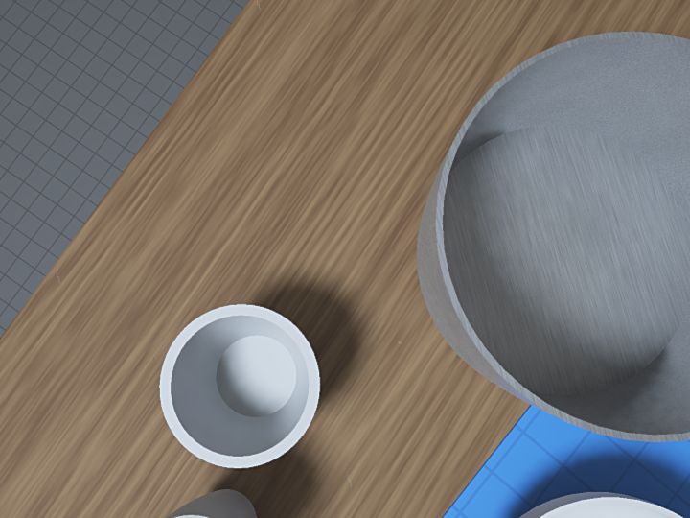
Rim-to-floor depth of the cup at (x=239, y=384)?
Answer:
4.3 cm.
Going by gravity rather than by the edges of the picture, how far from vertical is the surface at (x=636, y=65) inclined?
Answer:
1 deg.
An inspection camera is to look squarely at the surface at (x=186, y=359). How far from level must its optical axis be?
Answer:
8 deg.
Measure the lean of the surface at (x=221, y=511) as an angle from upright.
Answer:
4 deg.
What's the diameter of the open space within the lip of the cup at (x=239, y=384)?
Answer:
5.8 cm.
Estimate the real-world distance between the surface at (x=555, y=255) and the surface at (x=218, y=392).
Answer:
18.4 cm.
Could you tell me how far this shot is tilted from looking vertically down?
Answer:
7 deg.
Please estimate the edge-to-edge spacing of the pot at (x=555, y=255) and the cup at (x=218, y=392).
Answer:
5.6 cm.
